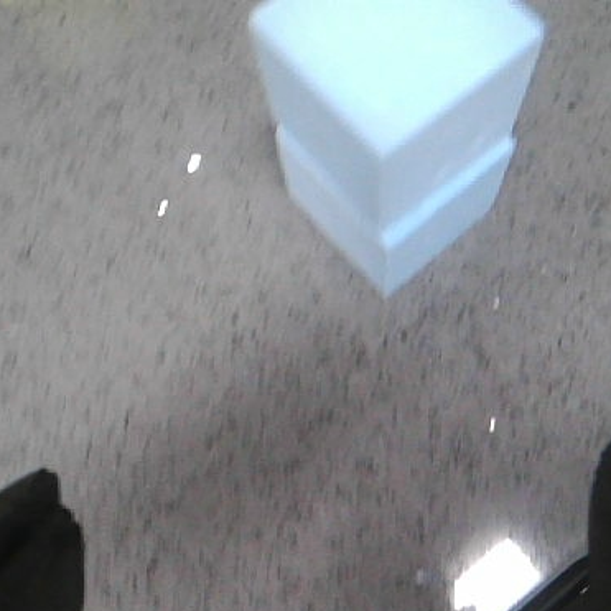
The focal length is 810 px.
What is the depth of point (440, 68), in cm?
22.0
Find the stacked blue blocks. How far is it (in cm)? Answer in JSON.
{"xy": [394, 134], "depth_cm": 21.6}
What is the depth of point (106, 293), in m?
0.33
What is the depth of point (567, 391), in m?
0.32
